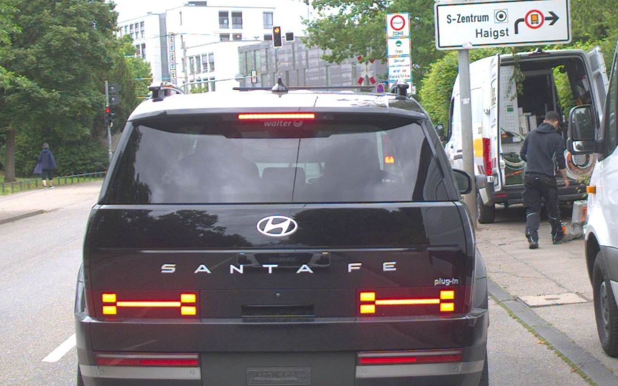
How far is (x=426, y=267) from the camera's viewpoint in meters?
6.40

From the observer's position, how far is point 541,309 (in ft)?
43.6

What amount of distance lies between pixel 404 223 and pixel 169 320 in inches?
41.5

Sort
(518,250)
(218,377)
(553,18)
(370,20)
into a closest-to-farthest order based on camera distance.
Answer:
(218,377) → (518,250) → (553,18) → (370,20)

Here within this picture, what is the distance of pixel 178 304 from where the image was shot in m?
6.45

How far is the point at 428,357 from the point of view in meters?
6.50

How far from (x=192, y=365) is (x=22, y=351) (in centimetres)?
490

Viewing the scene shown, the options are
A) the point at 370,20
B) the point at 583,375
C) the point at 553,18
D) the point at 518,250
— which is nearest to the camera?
the point at 583,375

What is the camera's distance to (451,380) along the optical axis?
649 centimetres

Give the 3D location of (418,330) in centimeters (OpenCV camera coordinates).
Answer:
(45, 56, 649)

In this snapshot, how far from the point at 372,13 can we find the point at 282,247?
56.2 m

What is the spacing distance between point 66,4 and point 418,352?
55.8m

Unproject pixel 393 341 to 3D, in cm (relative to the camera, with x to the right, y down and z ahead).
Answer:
(35, 61, 647)

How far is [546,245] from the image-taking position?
1883 centimetres

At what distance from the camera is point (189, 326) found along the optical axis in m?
6.44

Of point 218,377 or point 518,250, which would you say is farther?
point 518,250

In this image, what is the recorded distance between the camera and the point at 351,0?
62293 mm

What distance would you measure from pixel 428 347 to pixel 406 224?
1.68 ft

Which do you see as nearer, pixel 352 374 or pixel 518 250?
pixel 352 374

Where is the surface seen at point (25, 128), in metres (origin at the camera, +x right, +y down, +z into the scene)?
(-11.17, -2.53, 61.78)

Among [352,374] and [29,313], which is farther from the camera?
[29,313]

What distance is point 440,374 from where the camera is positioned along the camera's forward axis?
6.44m

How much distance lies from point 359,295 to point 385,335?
0.20m
